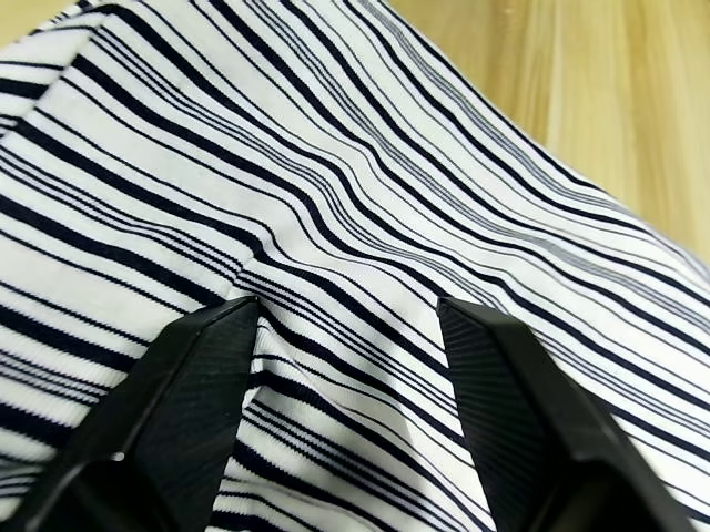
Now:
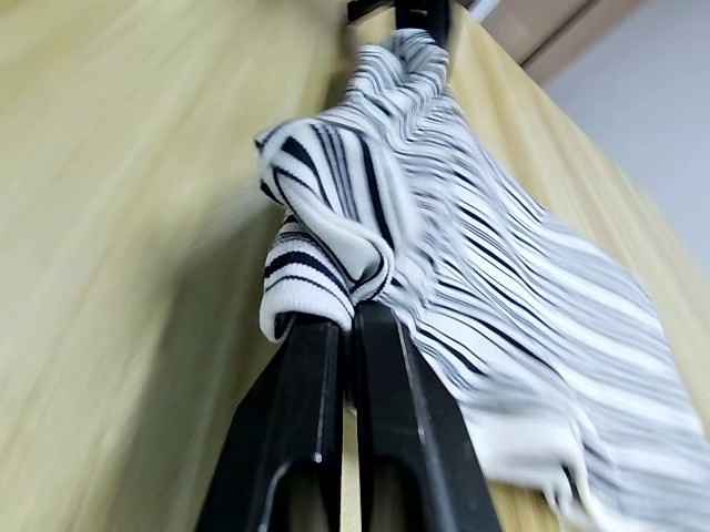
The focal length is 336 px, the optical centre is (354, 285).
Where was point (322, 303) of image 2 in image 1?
moved
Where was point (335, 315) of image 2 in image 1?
moved
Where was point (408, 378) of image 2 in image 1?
on the gripper
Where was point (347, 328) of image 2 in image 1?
moved
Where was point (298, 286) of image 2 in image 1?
moved
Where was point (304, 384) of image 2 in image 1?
on the gripper
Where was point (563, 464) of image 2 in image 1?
out of view
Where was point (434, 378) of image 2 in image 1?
on the gripper
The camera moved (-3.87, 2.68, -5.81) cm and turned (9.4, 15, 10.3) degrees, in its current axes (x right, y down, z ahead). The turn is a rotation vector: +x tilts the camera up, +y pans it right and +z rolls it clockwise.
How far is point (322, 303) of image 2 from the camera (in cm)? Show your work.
In image 1: it moved, so can't triangulate
Depth ≈ 7.7 cm
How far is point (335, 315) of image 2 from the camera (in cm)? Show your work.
In image 1: it moved, so can't triangulate
Depth ≈ 7.7 cm
